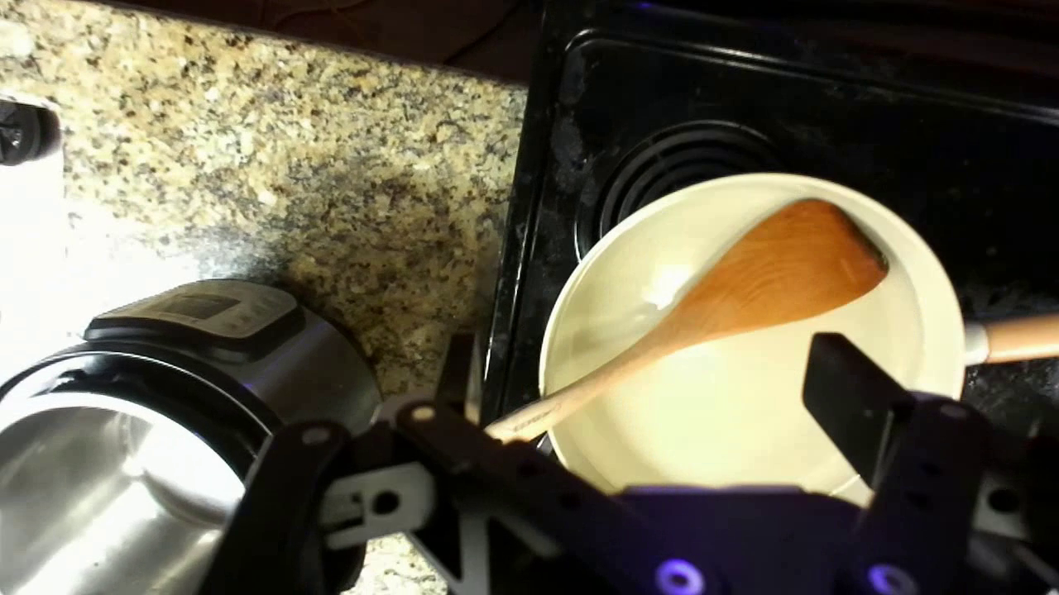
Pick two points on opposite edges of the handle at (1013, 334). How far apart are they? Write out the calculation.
True span: about 2.9 cm
Opposite edges: (1012, 319), (1016, 360)
Apparent span = sqrt((1016 - 1012)^2 + (360 - 319)^2) = 41 px
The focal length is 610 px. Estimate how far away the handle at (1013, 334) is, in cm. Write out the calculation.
Depth = focal length * true span / apparent span = 610 * 2.9 / 41 = 43.1 cm
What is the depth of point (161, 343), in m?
0.374
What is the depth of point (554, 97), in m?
0.437
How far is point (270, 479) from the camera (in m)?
0.097
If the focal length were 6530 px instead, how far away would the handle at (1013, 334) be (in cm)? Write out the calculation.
Depth = focal length * true span / apparent span = 6530 * 2.9 / 41 = 461.9 cm
